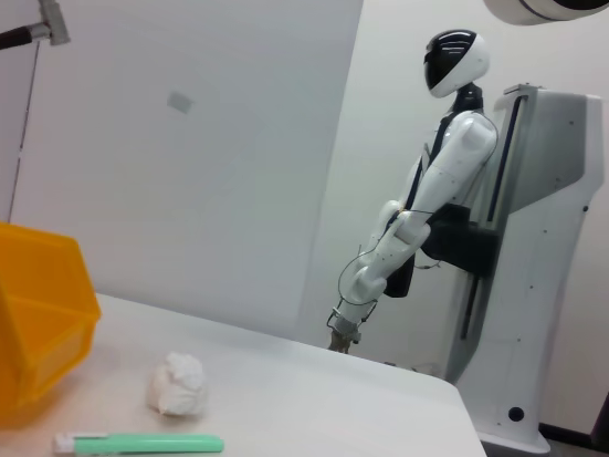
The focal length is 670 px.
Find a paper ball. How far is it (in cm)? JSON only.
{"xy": [178, 386], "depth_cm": 53.9}
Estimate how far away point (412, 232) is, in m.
1.732
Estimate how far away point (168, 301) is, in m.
0.838
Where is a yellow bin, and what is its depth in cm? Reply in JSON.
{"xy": [2, 312], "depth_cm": 43.4}
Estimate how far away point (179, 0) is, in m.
0.816
